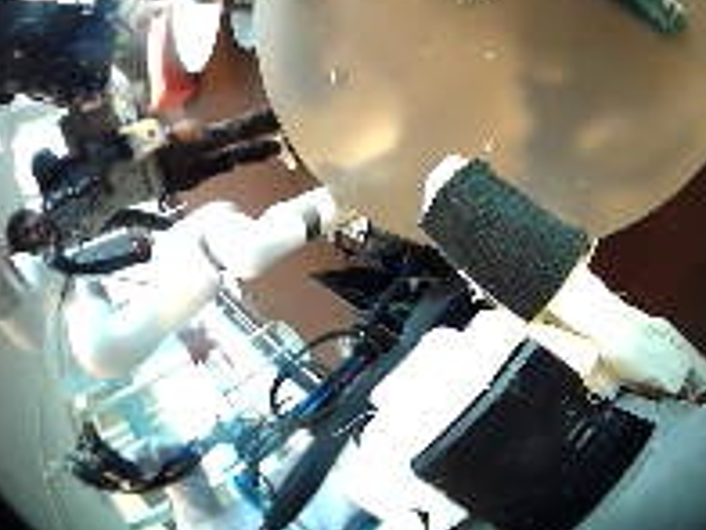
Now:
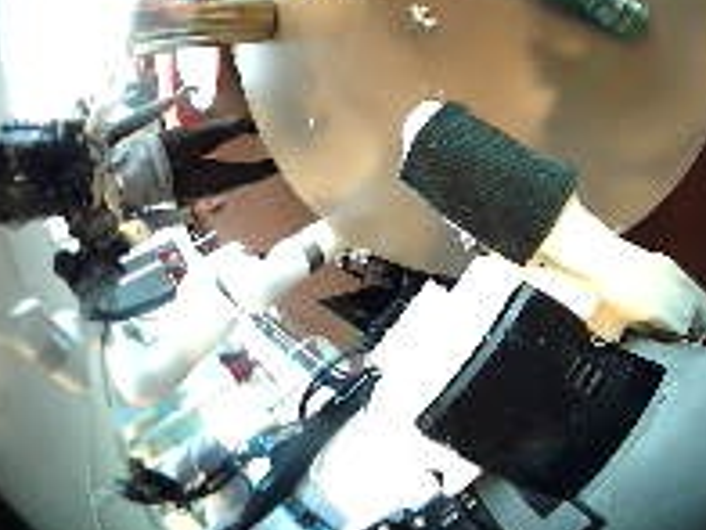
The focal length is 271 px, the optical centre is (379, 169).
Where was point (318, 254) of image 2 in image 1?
[316, 222]
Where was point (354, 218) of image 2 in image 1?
[356, 190]
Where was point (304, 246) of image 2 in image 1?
[302, 211]
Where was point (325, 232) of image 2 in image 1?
[325, 201]
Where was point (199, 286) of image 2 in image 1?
[179, 247]
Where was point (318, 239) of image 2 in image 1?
[318, 206]
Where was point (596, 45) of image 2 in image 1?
[637, 38]
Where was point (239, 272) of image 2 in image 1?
[227, 233]
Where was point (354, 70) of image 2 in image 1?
[393, 26]
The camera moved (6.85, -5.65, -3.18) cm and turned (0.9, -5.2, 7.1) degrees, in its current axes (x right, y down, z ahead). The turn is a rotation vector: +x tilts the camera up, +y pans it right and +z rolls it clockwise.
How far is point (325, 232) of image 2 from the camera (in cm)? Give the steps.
Same point in image 1: (325, 201)
Lens distortion: small
With the camera's turn undone = (325, 201) rotated by (-0.9, 5.2, -7.1) degrees = (355, 210)
Parallax in x = 355 - 325 = 30 px
Pixels from centre = 355 - 379 = -24 px
Depth = (focal length * move right - pixels from centre * move ahead) / parallax = (271 * 6.85 - (-24) * (-3.18)) / 30 = (1856.35 - 76.32) / 30 = 1780.03 / 30 = 59.3 cm
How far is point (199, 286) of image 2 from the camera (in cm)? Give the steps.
Same point in image 1: (179, 247)
Lens distortion: too large to triangulate
Estimated depth ~ 45.2 cm
